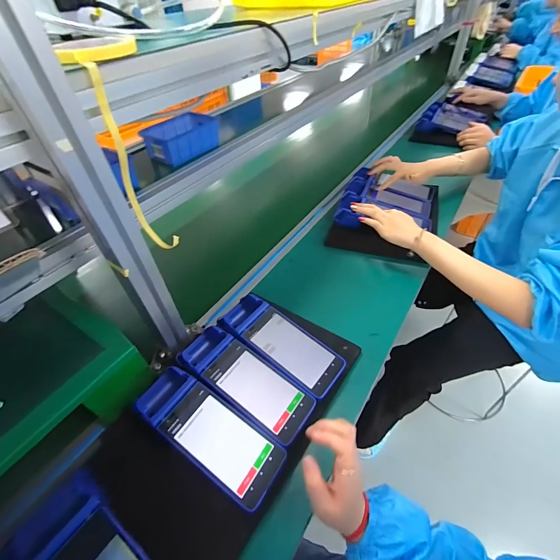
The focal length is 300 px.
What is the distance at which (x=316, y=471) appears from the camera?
317 mm

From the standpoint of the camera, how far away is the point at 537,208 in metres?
0.653

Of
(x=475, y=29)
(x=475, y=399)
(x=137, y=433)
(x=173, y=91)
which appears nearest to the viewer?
(x=173, y=91)

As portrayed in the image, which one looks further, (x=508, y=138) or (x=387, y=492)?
(x=508, y=138)

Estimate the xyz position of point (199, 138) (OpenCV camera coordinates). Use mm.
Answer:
(-165, -291, 618)

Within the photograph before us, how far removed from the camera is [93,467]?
1.334ft

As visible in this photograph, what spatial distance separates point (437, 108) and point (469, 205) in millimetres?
957

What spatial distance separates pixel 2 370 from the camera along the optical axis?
0.509 meters

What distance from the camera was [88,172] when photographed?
0.293 meters

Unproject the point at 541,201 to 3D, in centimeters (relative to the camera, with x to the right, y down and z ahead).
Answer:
(56.1, -17.0, 64.4)

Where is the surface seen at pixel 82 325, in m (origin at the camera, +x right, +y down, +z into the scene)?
(-0.308, 0.070, 0.468)

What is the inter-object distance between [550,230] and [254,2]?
0.794 m

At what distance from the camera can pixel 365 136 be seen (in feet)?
5.347

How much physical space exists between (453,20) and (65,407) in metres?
2.027

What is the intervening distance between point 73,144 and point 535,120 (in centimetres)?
93.3

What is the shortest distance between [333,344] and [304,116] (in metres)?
0.650

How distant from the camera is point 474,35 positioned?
1884mm

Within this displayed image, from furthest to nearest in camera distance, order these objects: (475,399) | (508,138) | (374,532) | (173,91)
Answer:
(475,399) > (508,138) > (173,91) > (374,532)

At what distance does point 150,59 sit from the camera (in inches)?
13.87

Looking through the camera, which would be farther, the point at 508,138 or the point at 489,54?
the point at 489,54

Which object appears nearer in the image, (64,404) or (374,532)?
(374,532)

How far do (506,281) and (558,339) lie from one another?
11.11 inches

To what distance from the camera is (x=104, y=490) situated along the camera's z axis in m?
0.409
